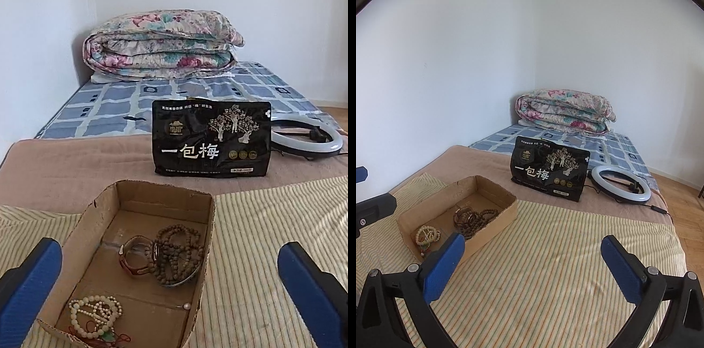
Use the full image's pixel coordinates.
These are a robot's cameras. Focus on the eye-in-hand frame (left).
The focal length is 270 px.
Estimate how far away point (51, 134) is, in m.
0.77
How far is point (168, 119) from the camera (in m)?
0.52
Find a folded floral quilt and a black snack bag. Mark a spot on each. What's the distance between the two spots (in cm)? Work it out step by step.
Folded floral quilt: at (162, 44), depth ≈ 114.2 cm
Black snack bag: at (211, 137), depth ≈ 52.0 cm
Offset across the image ≈ 50.8 cm
Depth offset = 114.2 - 52.0 = 62.2 cm
Total distance = sqrt(offset across the image^2 + depth offset^2) = sqrt(50.8^2 + 62.2^2) = 80.3 cm
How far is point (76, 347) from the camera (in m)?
0.26
